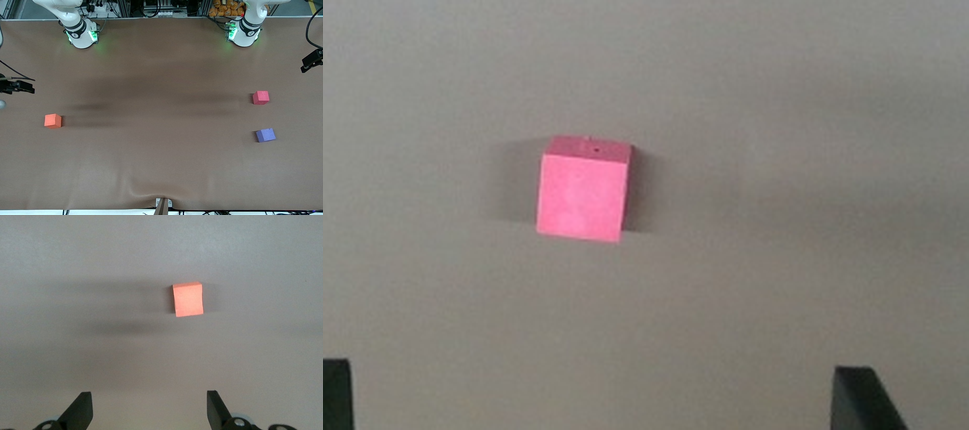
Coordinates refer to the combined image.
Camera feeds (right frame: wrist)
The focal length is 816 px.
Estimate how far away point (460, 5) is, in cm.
61.4
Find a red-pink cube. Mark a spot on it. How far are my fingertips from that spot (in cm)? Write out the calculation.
Where the fingertips would meet: at (593, 412), depth ≈ 16.4 cm
Red-pink cube: at (588, 189), depth ≈ 57.5 cm
Ahead = object depth − fingertip depth = 57.5 − 16.4 = 41.1 cm
Right of the fingertips ≈ -2.9 cm
Down from the fingertips ≈ -0.3 cm
Distance = √(ahead² + right² + down²) = √(41.1² + (-2.9)² + (-0.3)²) = 41.2 cm
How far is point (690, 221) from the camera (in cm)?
63.8
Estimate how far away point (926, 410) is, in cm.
66.0
